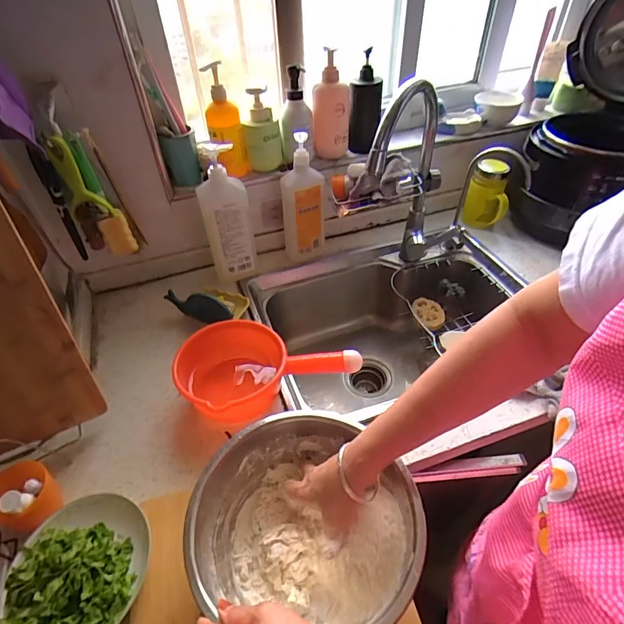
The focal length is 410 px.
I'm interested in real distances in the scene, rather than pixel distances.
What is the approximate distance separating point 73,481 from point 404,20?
107.4 centimetres

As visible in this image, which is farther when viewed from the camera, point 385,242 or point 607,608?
point 385,242

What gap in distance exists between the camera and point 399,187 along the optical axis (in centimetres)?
80.9

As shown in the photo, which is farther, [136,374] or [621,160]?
[621,160]

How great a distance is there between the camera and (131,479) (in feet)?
1.99

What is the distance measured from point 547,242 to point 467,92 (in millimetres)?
435

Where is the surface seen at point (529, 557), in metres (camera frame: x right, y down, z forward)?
(0.176, 0.199, 0.335)

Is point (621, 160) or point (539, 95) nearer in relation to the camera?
point (621, 160)

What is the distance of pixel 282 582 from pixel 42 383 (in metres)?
0.41

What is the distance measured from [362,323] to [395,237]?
23.2cm

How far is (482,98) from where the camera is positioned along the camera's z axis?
1.08 meters

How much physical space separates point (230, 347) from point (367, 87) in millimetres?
621

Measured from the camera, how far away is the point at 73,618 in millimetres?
454

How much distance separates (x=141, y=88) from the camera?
2.308 feet

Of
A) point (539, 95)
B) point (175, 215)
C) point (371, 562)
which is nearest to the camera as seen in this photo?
point (371, 562)

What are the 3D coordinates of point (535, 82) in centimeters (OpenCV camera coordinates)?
(57.9, -59.6, 108.1)

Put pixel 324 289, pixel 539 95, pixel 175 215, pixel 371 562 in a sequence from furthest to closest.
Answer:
pixel 539 95, pixel 324 289, pixel 175 215, pixel 371 562

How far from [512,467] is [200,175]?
807 millimetres

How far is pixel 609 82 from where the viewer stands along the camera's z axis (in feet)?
3.41

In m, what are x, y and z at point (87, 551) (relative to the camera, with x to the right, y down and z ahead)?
(-0.276, 0.294, 0.502)

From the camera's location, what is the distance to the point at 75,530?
0.53m

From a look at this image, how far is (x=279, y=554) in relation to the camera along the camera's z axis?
0.48 meters

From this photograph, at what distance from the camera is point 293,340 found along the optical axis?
1.03 meters
